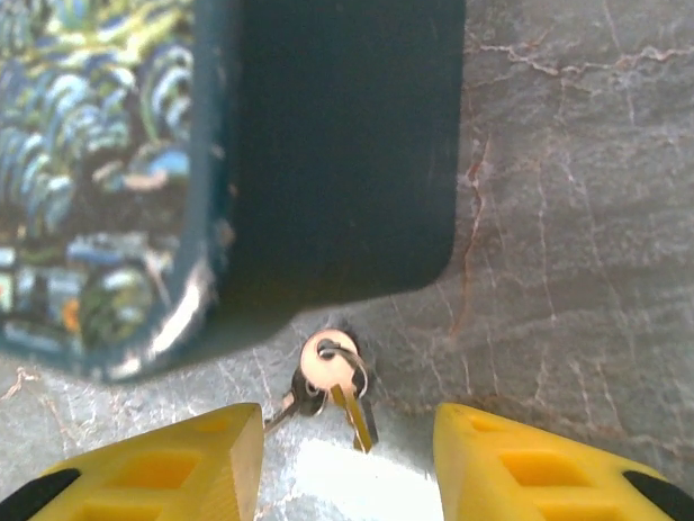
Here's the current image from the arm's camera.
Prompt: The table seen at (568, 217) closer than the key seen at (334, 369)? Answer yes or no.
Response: yes

